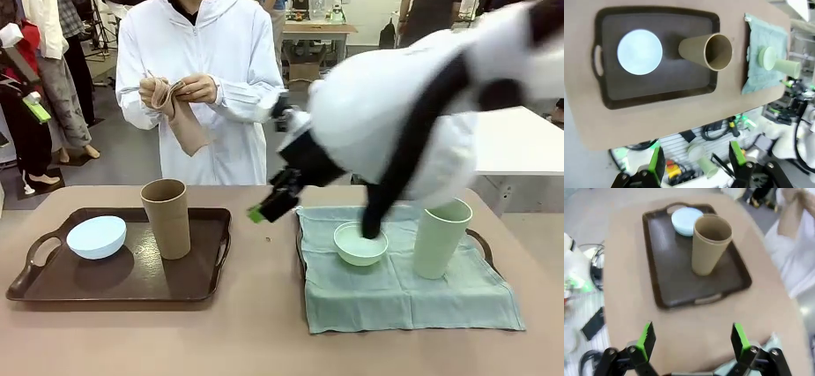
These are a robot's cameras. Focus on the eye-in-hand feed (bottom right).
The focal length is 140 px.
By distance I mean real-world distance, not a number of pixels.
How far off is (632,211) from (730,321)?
56.5 centimetres

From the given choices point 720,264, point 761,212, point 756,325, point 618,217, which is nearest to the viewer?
point 756,325

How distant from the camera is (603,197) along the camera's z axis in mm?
1853

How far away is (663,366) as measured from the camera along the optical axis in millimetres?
312

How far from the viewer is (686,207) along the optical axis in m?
0.537

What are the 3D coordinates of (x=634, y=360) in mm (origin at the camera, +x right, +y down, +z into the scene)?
(-37, 50, 79)

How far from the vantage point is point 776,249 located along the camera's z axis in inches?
22.75

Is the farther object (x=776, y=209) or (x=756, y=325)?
(x=776, y=209)

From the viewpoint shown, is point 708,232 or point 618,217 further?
point 618,217

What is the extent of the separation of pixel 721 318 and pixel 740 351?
0.278m

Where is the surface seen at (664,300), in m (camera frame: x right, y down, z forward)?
(-0.072, 0.040, 0.377)

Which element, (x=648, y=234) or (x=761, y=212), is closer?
(x=648, y=234)

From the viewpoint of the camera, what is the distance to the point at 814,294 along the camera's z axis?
1.401 m

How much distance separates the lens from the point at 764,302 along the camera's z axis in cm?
40.2

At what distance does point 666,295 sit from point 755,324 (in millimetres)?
267

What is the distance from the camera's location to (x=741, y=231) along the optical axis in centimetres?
51.0

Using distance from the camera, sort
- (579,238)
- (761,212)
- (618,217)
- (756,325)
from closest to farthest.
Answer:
(756,325)
(618,217)
(579,238)
(761,212)

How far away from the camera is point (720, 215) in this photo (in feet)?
1.757

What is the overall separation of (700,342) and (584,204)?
299.9cm

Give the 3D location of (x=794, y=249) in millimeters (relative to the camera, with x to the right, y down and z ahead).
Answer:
(451, -157, 491)

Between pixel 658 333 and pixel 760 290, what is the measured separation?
0.329 m

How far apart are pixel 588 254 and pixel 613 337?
47.2 centimetres

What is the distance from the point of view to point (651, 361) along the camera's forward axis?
1.032ft
